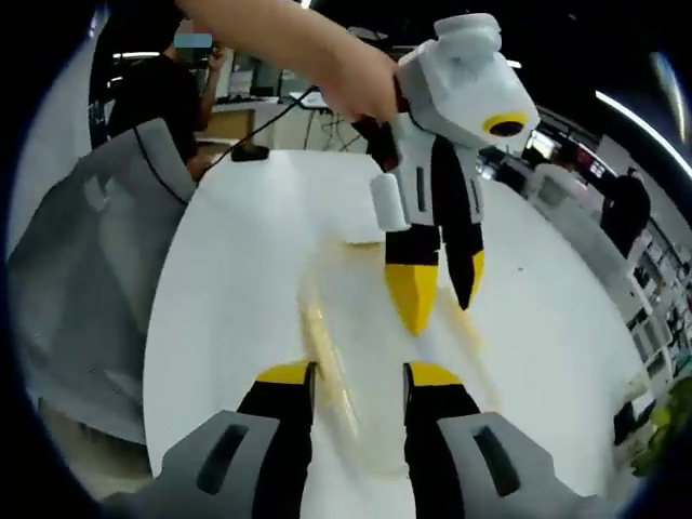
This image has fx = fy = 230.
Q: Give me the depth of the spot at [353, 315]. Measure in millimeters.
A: approx. 233 mm
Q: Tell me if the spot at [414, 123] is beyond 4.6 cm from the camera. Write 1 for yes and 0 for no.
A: 1
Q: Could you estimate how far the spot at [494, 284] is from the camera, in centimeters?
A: approx. 31.7 cm
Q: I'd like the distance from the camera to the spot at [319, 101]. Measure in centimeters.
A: approx. 54.3 cm
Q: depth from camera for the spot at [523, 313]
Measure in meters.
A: approx. 0.284 m
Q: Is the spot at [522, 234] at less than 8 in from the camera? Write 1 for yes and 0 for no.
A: 0
